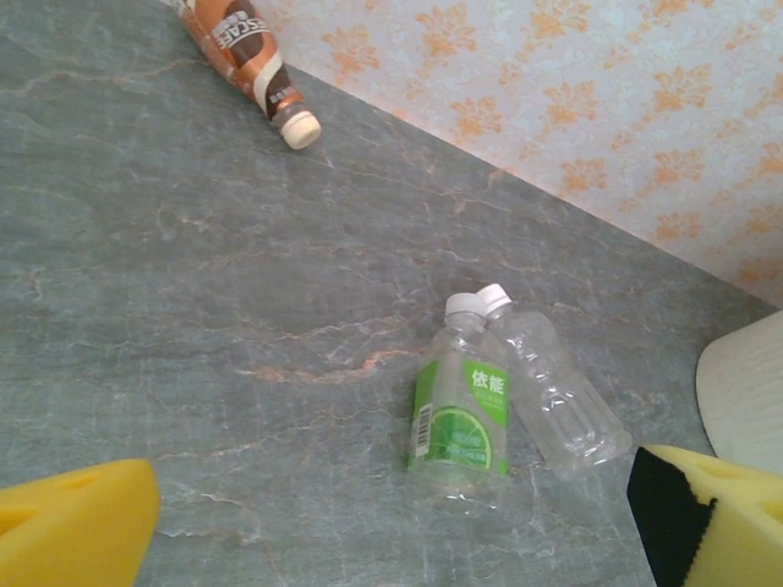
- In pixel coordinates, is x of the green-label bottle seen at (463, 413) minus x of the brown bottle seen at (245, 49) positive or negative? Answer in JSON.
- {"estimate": "positive"}
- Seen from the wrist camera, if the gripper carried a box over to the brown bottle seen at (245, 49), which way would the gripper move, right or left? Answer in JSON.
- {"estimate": "left"}
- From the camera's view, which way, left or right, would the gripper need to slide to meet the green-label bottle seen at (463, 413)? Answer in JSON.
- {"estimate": "right"}
